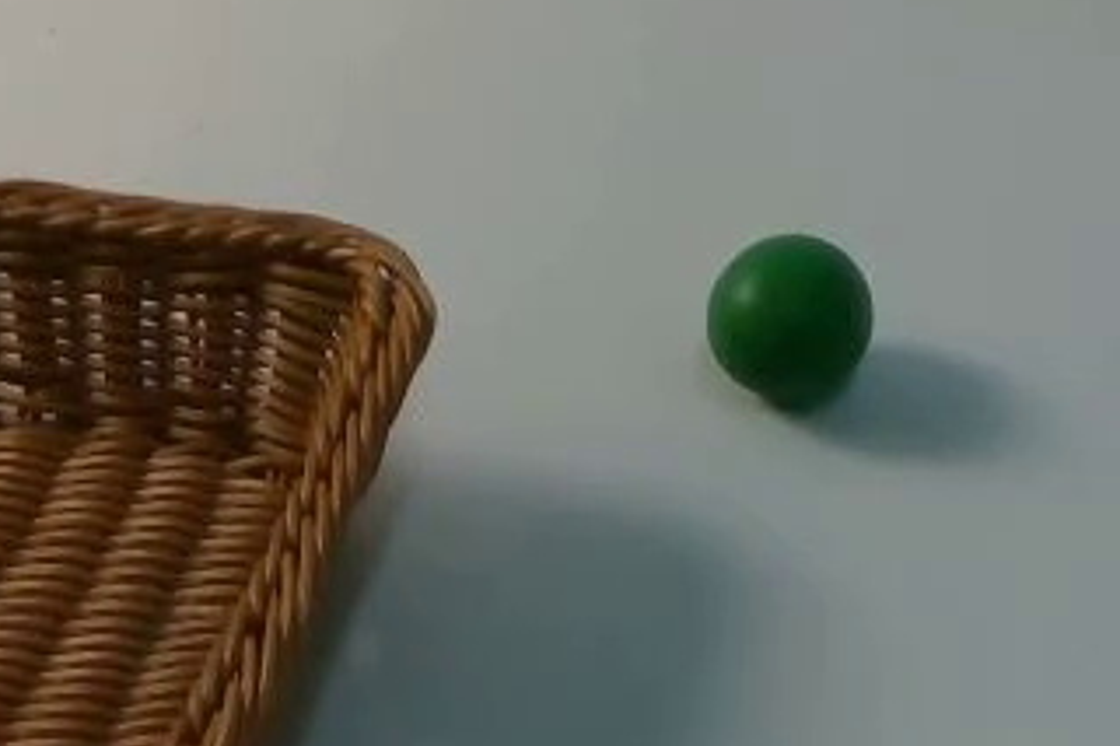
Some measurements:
1. If the camera were level and pointing due south, would the green ball be toward the east or west?
west
2. Is it false that the green ball sits right of the photo's centre?
no
